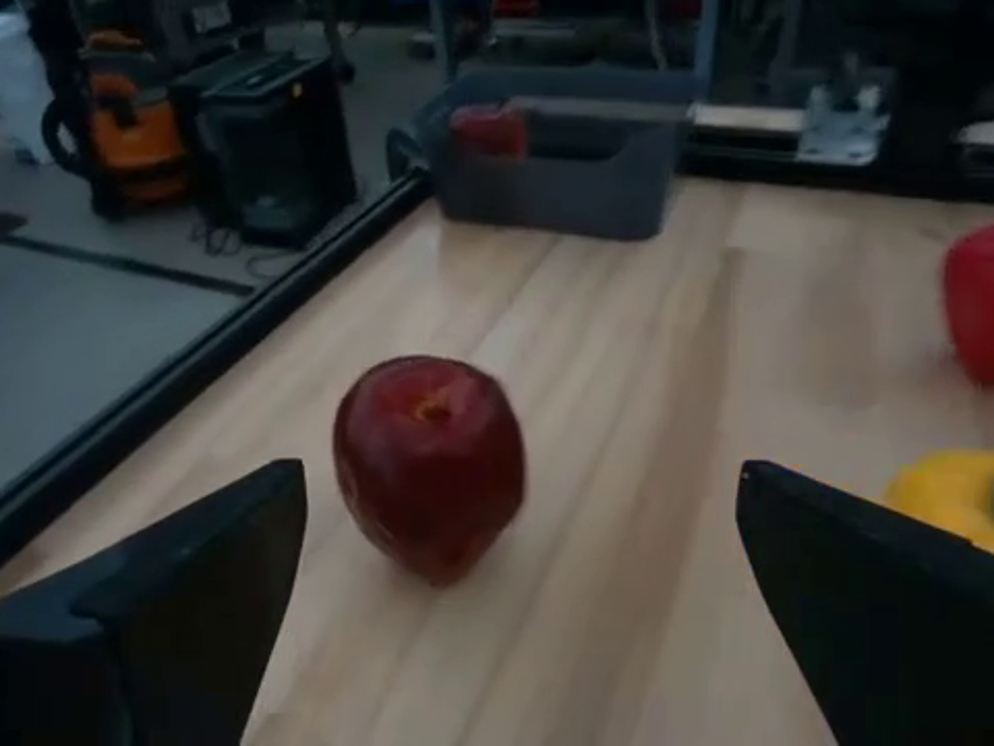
Ignoring perspective, the bigger of the grey bin at (585, 187) and the apple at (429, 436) is the grey bin.
Sliding the grey bin at (585, 187) over to the apple would move it in the image in this vertical direction: down.
Since the apple won't move, the grey bin at (585, 187) must go to the left in the image to meet it.
toward the grey bin at (585, 187), the camera-relative depth direction for the apple: farther
